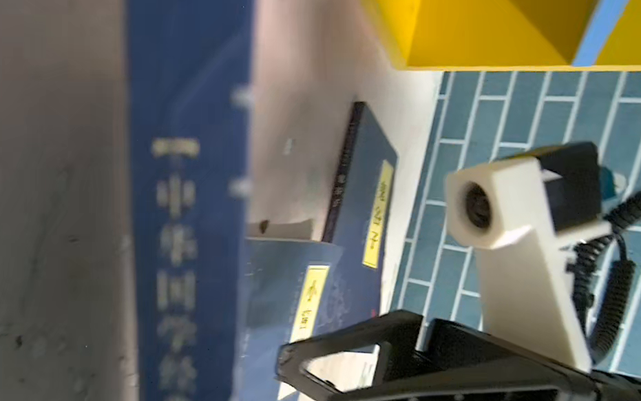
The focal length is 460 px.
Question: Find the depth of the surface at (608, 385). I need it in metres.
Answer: 0.214 metres

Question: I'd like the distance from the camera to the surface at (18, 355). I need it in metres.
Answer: 0.111 metres

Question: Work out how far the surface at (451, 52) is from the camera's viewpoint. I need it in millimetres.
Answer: 463 millimetres

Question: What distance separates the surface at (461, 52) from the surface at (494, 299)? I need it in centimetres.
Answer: 26.9 centimetres

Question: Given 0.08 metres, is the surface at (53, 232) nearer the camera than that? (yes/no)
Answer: no

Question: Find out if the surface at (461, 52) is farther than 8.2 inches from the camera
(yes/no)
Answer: yes

